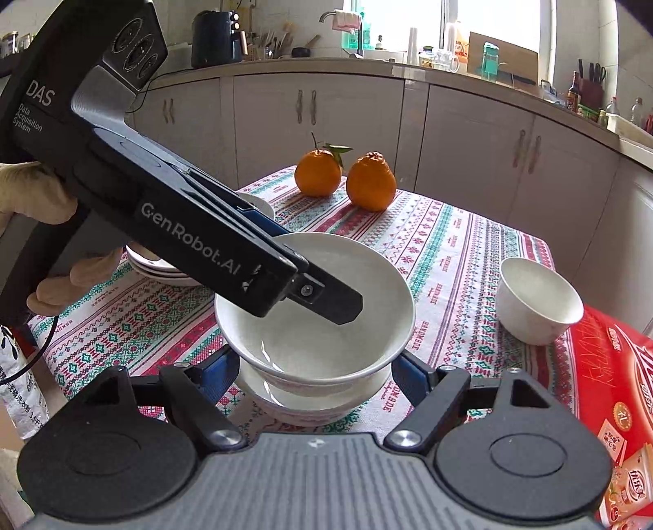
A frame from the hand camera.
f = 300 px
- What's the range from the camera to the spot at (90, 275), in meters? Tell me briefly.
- The spot at (90, 275) lies at roughly 0.117 meters from the camera.
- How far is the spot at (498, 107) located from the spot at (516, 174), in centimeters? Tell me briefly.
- The spot at (498, 107) and the spot at (516, 174) are 24.9 centimeters apart.
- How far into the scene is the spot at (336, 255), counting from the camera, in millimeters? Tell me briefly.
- The spot at (336, 255) sits 190 millimeters from the camera.
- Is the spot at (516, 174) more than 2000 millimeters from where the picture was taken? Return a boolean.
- false
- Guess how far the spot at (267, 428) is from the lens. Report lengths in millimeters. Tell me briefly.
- The spot at (267, 428) is at a depth of 197 millimeters.
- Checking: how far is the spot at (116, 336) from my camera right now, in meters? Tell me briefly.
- The distance from the camera to the spot at (116, 336) is 0.251 meters.
